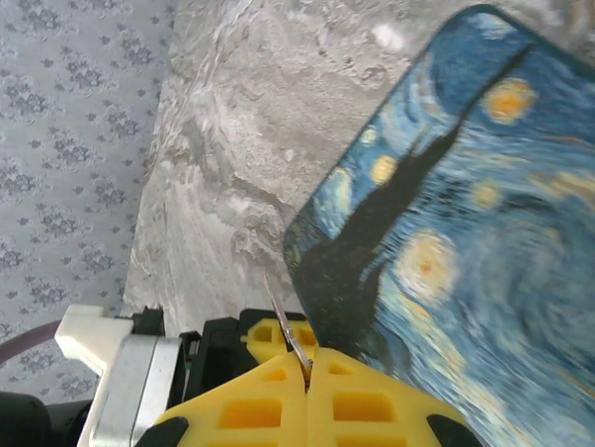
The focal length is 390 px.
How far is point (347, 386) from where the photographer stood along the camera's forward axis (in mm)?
73

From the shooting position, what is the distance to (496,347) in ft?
0.346

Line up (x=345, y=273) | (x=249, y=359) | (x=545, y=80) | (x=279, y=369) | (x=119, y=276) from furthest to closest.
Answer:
(x=119, y=276), (x=249, y=359), (x=345, y=273), (x=545, y=80), (x=279, y=369)

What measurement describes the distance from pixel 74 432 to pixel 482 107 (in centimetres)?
24.2

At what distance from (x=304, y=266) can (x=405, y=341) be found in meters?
0.059

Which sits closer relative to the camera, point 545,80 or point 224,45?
point 545,80

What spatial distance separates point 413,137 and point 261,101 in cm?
25.1

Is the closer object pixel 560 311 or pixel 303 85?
pixel 560 311

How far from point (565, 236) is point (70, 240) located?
0.678m

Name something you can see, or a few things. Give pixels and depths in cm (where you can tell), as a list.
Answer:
- box lid [459, 246]: 11.7 cm
- key [286, 330]

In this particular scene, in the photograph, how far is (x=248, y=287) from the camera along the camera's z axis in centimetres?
34.2

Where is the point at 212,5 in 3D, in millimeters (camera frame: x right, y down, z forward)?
(-103, -267, 472)

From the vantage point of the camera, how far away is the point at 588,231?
9.2 centimetres

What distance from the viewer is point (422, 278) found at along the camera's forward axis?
12.6 centimetres

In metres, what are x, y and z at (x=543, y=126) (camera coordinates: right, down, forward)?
(0.066, -0.026, 0.102)

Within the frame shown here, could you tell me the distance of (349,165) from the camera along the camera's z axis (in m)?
0.157

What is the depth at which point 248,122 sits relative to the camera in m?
0.373

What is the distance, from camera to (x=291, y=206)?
0.307m
